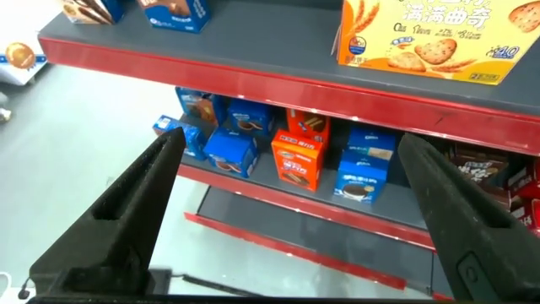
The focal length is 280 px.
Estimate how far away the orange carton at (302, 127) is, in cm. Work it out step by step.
True span ≈ 10.5 cm
Edges: (288, 125), (329, 133)
Span in pixels = sqrt((329 - 288)^2 + (133 - 125)^2) = 42 px
Distance = focal length * true span / span in pixels = 280 * 10.5 / 42 = 70.0 cm
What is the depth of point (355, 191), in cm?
63.6
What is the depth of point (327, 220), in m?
1.089
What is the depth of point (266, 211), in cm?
114.5
